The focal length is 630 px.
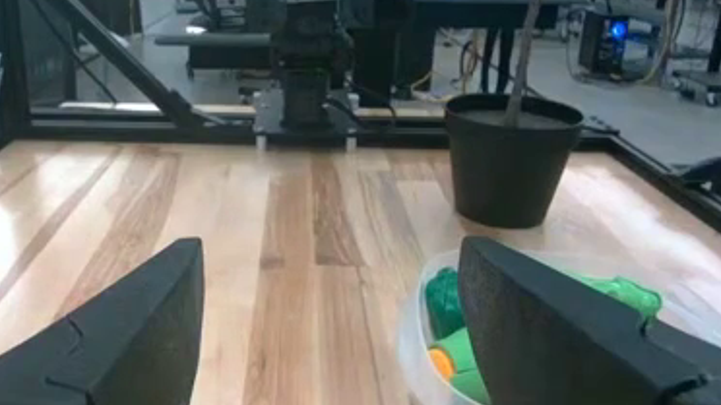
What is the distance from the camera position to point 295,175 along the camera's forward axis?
67.3cm

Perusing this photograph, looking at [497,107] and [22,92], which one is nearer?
[497,107]

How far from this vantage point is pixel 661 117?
166.07 inches

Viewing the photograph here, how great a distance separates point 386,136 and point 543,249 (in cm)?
28.2

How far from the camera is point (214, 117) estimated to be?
79.6cm

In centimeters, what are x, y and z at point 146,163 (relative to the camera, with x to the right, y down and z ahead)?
(-23.8, -4.2, 67.6)

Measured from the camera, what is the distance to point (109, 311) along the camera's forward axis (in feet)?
0.242

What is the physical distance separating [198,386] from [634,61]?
546.0 centimetres

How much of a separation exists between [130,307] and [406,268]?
17.15 inches

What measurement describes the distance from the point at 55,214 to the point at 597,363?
56.3 centimetres

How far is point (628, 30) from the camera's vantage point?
5.096 m

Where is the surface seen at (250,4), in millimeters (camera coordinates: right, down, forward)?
(-100, -180, 555)

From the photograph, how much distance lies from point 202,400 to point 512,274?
297mm

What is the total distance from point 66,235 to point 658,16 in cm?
539.8

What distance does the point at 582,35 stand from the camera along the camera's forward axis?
5166 mm

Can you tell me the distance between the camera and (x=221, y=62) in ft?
3.611

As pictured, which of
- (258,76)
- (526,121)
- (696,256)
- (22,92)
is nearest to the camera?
(696,256)

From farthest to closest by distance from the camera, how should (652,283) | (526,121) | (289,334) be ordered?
(526,121) > (652,283) > (289,334)

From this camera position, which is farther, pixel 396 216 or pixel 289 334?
pixel 396 216

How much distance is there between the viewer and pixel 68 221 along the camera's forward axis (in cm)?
53.3

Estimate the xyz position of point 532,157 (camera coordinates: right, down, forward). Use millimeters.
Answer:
(140, -38, 545)

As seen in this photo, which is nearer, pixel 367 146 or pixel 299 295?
pixel 299 295

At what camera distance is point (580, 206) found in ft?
2.110
